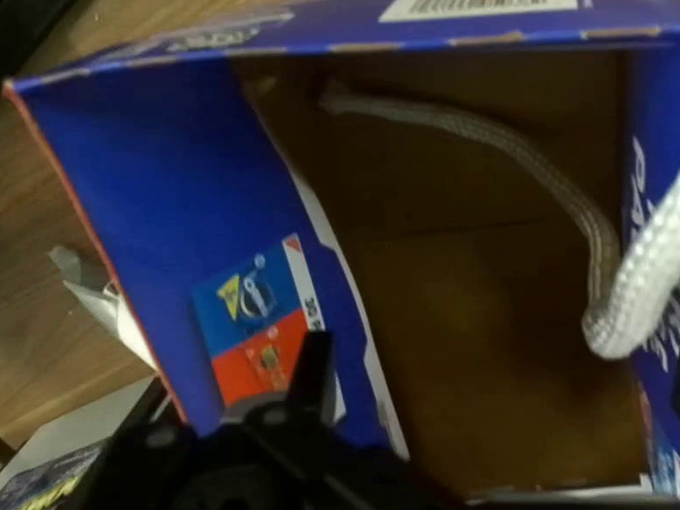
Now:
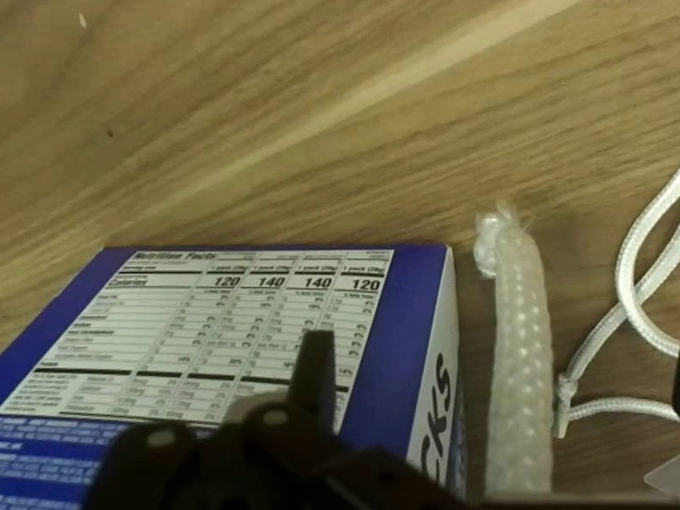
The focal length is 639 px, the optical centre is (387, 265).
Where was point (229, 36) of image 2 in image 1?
out of view
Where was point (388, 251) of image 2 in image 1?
out of view
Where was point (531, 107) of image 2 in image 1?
out of view
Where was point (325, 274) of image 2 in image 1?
out of view
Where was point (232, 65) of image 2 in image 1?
out of view
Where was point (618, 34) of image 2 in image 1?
out of view
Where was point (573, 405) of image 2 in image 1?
out of view
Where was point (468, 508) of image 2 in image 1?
on the gripper
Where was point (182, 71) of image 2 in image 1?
out of view
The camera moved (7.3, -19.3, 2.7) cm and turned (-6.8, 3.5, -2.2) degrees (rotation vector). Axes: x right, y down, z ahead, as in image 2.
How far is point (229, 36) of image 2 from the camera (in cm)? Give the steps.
In image 1: out of view, so can't triangulate
Depth ≈ 22.6 cm
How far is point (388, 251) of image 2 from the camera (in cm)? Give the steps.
In image 1: out of view, so can't triangulate
Depth ≈ 25.8 cm
